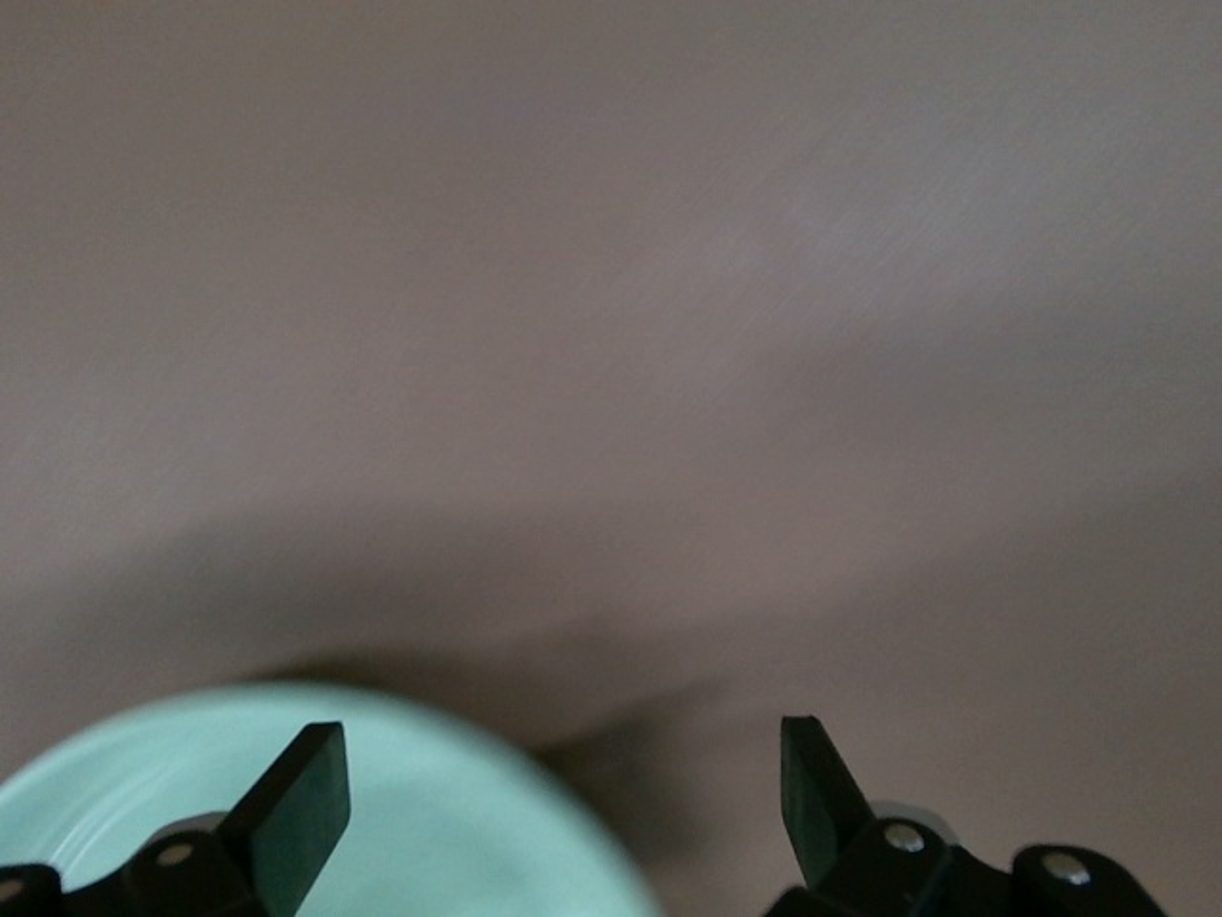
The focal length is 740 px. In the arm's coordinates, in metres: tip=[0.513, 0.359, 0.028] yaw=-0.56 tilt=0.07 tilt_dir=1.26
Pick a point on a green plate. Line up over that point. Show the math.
Green plate: at (461, 830)
Where the gripper would land: (576, 674)
Offset right in the picture ≈ -0.031 m
Offset up in the picture ≈ -0.039 m
Picture right, in the arm's axes = (cos(yaw), sin(yaw)) = (cos(-0.56), sin(-0.56)) = (0.847, -0.531)
Picture up, in the arm's axes = (-sin(yaw), cos(yaw)) = (0.531, 0.847)
Move = offset right * picture right + offset up * picture up = -0.031 * (0.847, -0.531) + (-0.039) * (0.531, 0.847) = (-0.047, -0.017) m
New position = tip + move = (0.513, 0.359) + (-0.047, -0.017) = (0.466, 0.342) m
Length of the move = sqrt((-0.047)^2 + (-0.017)^2) = 0.050 m
Lined up before the move (within 0.02 m)? 0.050 >= 0.02, so no
